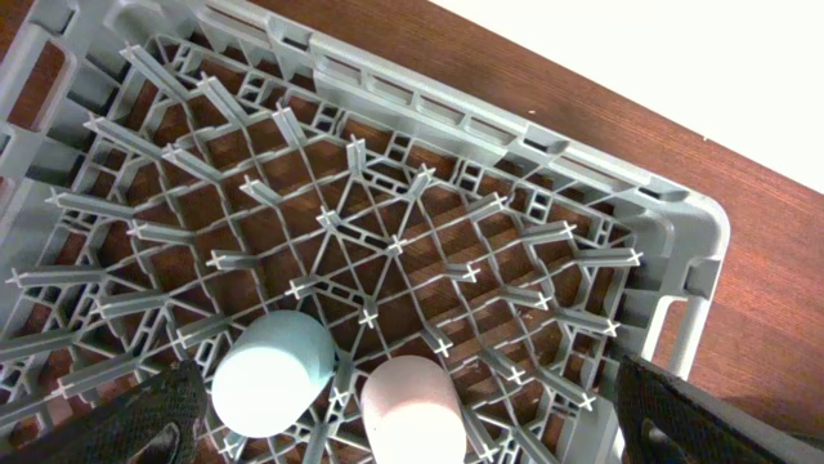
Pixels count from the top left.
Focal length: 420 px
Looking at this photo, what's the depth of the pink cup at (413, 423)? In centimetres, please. 25.4 cm
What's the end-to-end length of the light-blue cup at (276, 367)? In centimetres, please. 9.6 cm
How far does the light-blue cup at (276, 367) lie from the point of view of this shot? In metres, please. 0.250 m
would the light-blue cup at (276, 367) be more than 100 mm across nope
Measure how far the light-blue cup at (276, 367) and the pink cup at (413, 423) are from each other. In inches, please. 3.5 in
